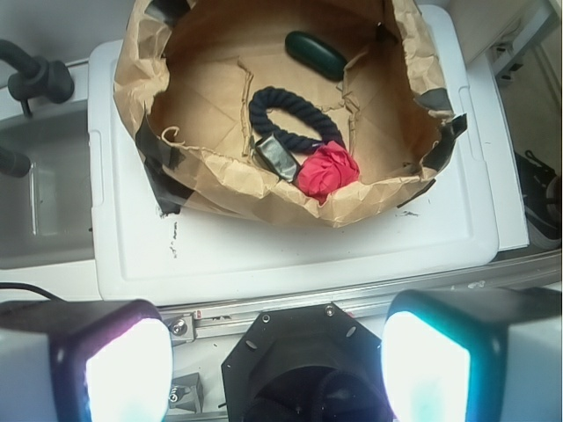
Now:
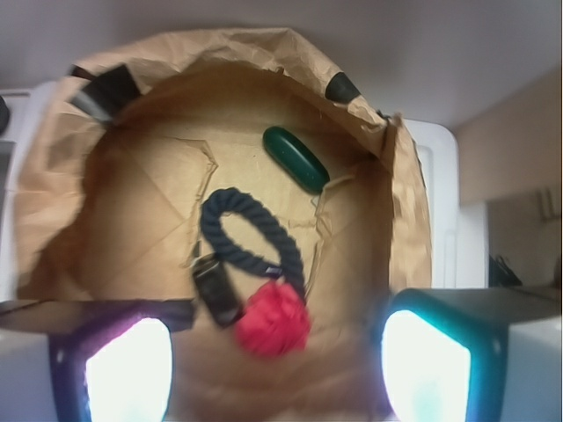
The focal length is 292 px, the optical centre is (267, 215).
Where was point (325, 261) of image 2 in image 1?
[360, 131]
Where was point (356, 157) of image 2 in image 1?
[367, 43]
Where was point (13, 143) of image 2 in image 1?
[85, 100]
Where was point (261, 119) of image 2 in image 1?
[280, 29]
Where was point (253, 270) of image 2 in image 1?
[301, 146]
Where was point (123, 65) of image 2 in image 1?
out of view
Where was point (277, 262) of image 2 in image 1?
[319, 139]
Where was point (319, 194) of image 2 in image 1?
[342, 79]
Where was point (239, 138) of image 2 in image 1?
[266, 50]
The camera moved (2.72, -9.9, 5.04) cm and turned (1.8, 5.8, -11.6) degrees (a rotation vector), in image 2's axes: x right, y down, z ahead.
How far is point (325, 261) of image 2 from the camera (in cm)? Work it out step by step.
Match in image 1: (360, 131)
Lens distortion: small
With the camera's turn undone = (360, 131) rotated by (-1.8, -5.8, 11.6) degrees = (341, 160)
Disparity in y = 160 - 261 = -101 px
Pixels from centre = 160 - 215 = -55 px
Depth = (focal length * move down - pixels from centre * move ahead) / disparity = (292 * (-9.9) - (-55) * 5.04) / (-101) = (-2890.8 - (-277.2)) / (-101) = -2613.6 / (-101) = 25.9 cm
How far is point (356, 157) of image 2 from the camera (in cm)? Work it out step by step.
Match in image 1: (367, 43)
Lens distortion: too large to triangulate
Estimated depth: about 26.4 cm
